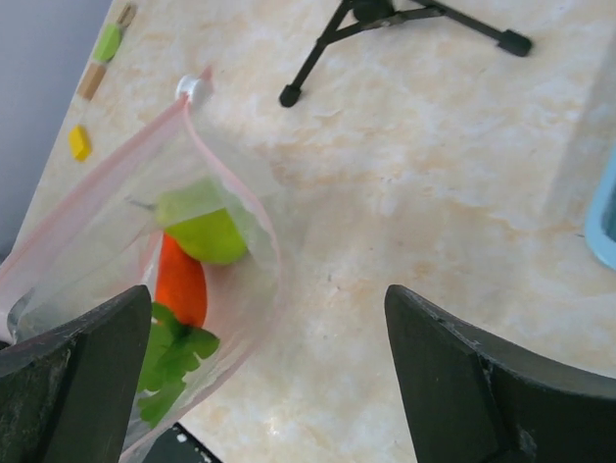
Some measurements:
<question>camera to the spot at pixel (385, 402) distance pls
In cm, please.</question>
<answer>It's about 29.5 cm away.</answer>
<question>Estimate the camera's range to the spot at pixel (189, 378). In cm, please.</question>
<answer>I'd estimate 25.9 cm.</answer>
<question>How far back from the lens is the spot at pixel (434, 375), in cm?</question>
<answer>10.7 cm.</answer>
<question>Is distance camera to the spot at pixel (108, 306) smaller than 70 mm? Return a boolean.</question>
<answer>false</answer>
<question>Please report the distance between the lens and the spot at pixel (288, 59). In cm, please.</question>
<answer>Maybe 41.7 cm.</answer>
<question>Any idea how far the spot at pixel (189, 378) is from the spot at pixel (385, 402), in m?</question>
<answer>Estimated: 0.135 m.</answer>
